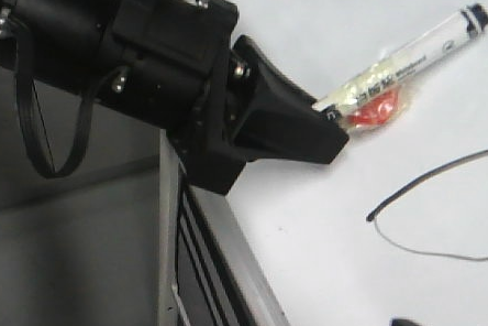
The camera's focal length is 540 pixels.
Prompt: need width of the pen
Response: Best guess: 15 millimetres.

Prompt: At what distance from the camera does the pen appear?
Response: It's roughly 267 millimetres from the lens.

